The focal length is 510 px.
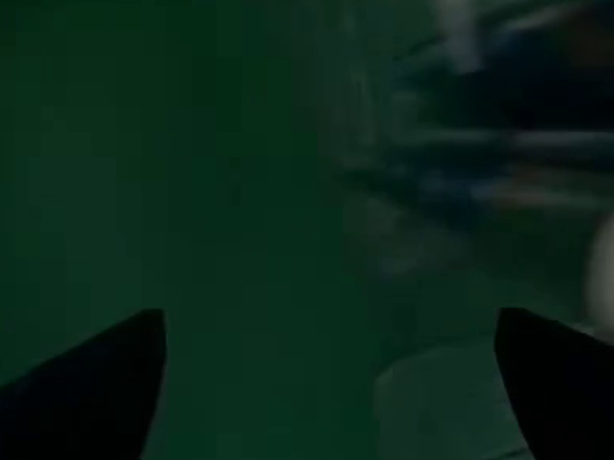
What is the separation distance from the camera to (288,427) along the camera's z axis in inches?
11.05

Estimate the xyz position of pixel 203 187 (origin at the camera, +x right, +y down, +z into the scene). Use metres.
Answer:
(-0.052, -0.021, 0.249)

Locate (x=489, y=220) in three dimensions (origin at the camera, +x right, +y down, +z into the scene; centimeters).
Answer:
(9.8, -0.5, 28.1)

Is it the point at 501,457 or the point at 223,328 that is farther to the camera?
the point at 501,457

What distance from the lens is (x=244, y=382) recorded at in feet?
0.888

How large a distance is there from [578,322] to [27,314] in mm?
304

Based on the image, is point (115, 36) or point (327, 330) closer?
point (115, 36)

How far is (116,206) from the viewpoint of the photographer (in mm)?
243

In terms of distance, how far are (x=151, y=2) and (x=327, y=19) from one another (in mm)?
83

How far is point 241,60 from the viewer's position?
242mm

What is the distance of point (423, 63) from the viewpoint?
0.851 feet

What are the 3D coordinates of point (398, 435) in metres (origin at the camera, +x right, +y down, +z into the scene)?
(0.052, 0.119, 0.294)

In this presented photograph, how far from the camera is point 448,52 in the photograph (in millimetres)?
261

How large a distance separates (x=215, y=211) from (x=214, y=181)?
15 mm

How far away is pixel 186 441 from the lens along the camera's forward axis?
270 millimetres

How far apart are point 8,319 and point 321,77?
0.197 meters

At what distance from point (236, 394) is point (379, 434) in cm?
8.7

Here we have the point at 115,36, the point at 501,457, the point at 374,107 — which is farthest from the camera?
the point at 501,457

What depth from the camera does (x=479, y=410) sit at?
0.302 meters

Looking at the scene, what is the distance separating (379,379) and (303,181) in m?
0.119

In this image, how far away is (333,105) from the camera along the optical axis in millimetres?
255

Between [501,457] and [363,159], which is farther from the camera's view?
[501,457]

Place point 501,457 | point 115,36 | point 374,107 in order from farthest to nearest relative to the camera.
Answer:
point 501,457, point 374,107, point 115,36
